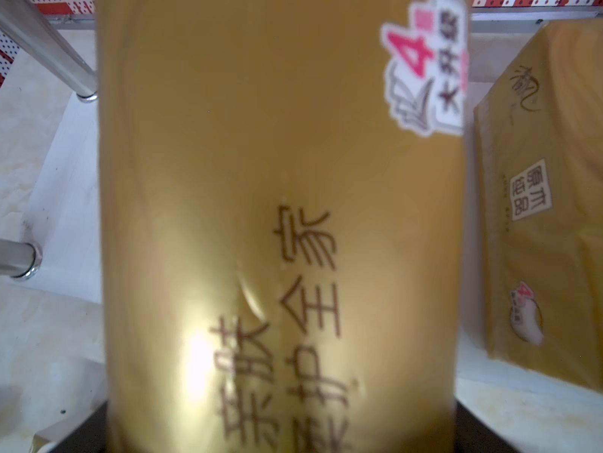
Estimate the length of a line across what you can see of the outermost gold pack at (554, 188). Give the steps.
Actual size ≈ 15.6 cm
Edges: (554, 22), (554, 376)
Apparent size = 376 − 22 = 354 px
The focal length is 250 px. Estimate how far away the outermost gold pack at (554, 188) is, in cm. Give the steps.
Depth = focal length × actual size ÷ apparent size = 250 × 15.6 ÷ 354 = 11.0 cm
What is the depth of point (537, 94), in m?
0.127
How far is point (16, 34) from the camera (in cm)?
19.0
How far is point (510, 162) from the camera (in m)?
0.141
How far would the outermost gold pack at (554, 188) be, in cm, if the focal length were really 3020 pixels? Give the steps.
Depth = focal length × actual size ÷ apparent size = 3020 × 15.6 ÷ 354 = 133.1 cm
